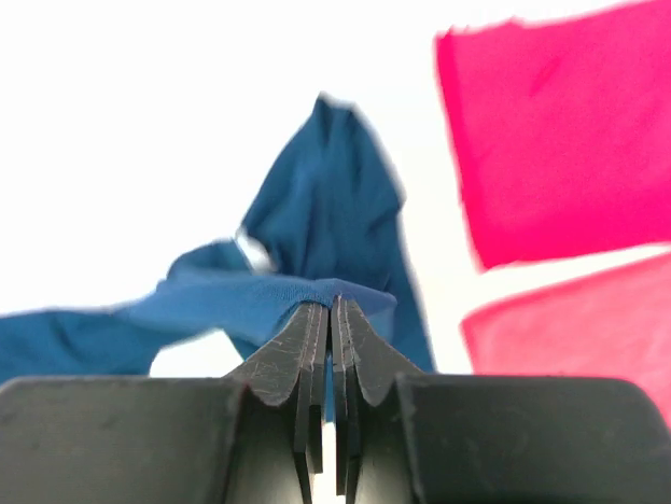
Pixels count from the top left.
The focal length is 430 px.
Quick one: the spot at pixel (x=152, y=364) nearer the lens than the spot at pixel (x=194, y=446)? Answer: No
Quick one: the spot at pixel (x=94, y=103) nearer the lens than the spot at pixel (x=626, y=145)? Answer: No
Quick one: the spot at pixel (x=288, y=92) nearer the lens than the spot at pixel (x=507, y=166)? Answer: No
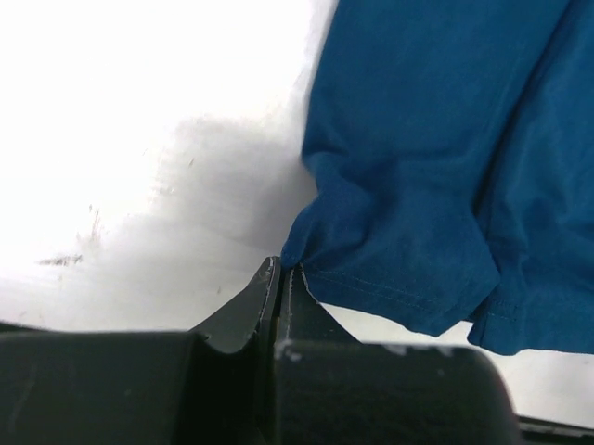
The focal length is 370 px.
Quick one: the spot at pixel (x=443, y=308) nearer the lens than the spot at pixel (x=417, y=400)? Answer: No
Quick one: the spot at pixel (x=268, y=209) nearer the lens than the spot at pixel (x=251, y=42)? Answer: No
